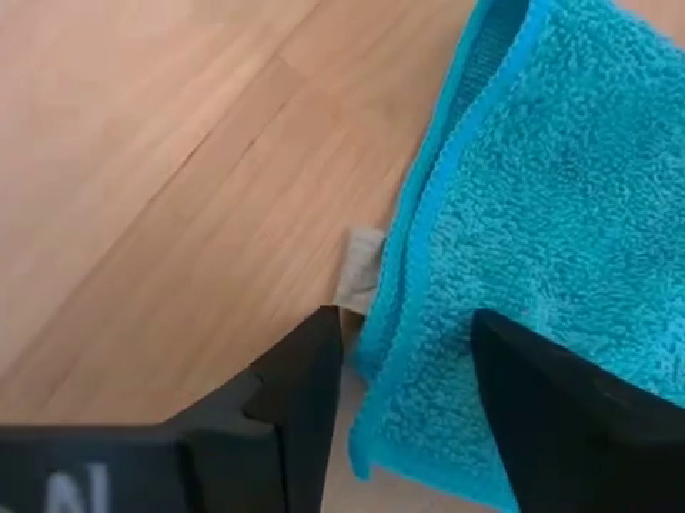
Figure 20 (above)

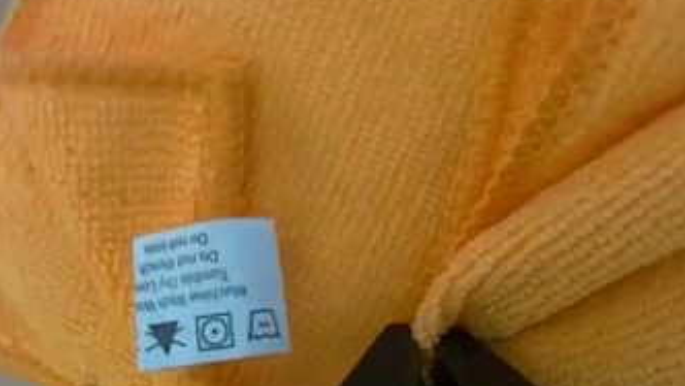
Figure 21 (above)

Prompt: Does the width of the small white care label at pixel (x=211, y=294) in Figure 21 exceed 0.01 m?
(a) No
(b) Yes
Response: b

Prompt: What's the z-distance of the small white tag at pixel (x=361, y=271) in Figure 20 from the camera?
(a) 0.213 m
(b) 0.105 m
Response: b

